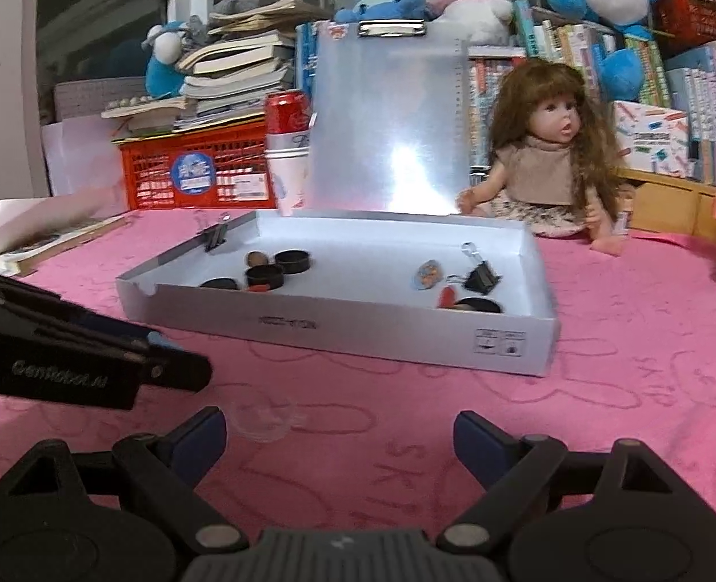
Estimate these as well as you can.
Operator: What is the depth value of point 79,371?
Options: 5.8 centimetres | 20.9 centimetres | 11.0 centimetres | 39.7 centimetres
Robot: 11.0 centimetres
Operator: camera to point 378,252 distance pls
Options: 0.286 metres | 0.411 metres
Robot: 0.411 metres
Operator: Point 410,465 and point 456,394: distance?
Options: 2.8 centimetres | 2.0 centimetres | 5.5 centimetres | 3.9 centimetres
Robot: 5.5 centimetres
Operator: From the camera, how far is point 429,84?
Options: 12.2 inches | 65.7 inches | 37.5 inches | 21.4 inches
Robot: 21.4 inches
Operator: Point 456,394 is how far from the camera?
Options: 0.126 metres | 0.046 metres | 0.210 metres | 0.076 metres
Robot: 0.210 metres
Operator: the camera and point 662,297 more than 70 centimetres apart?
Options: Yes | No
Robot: No
